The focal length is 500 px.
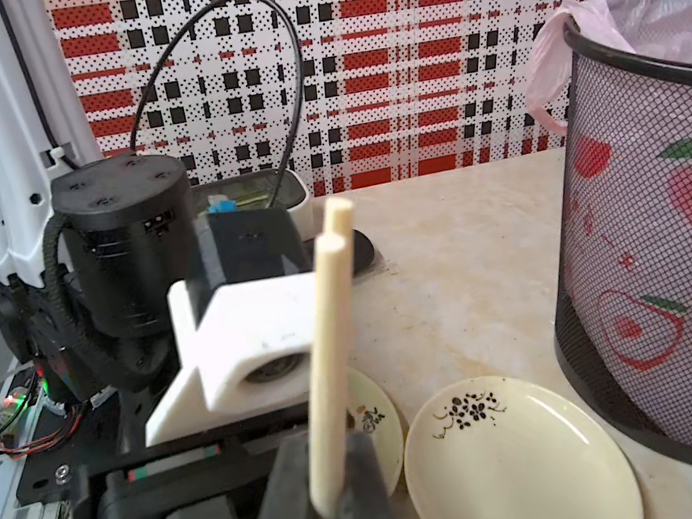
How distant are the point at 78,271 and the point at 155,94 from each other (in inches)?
19.39

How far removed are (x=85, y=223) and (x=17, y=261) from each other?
144 millimetres

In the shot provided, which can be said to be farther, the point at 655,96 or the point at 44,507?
the point at 44,507

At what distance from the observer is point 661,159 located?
29.4 centimetres

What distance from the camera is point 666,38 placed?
1.307 ft

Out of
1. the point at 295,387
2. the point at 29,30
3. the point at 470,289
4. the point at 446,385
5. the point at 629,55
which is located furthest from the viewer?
the point at 470,289

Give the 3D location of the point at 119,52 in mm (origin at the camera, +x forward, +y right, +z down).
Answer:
(601, -290, -248)

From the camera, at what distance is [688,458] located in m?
0.39

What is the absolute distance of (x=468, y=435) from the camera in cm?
41.5

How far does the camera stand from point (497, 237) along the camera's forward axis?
0.63 meters

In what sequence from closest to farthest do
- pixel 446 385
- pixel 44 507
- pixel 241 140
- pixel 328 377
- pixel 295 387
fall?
pixel 328 377
pixel 295 387
pixel 44 507
pixel 446 385
pixel 241 140

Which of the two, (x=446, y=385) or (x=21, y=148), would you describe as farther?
(x=446, y=385)

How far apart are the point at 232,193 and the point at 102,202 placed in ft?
1.33

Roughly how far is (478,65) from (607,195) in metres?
0.49

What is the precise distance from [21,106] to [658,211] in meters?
0.37

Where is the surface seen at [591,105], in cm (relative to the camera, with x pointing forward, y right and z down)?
(32.7, 15.9, -9.5)

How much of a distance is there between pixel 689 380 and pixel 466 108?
527 mm

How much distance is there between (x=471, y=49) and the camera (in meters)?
0.74

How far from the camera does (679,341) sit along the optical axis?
34.8cm

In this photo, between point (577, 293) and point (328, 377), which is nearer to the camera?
point (328, 377)

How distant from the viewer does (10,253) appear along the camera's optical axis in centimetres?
31.5

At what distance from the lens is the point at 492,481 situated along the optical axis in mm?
387

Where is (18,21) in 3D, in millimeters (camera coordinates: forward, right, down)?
(237, -169, -114)
